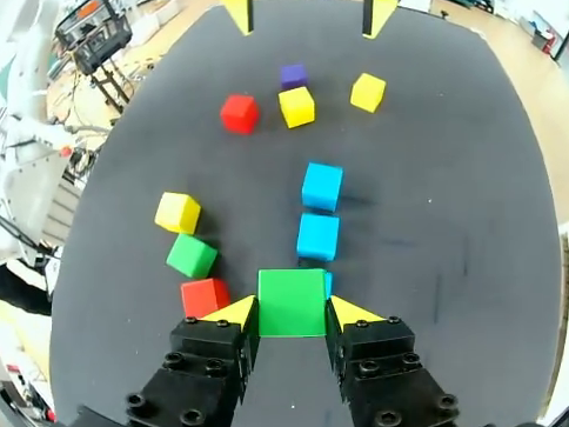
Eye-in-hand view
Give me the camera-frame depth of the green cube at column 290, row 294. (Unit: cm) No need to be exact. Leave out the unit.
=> 10
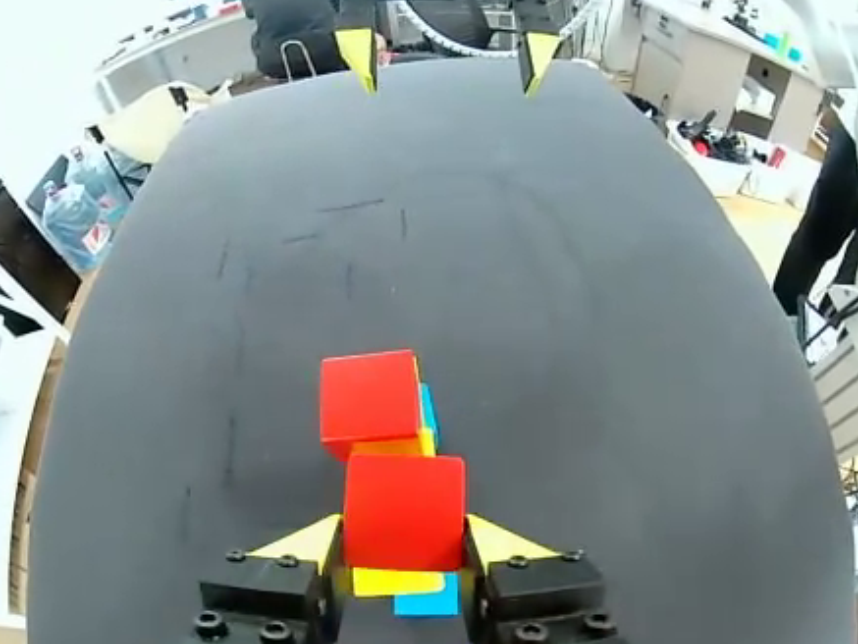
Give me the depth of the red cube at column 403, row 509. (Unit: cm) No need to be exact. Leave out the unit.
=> 10
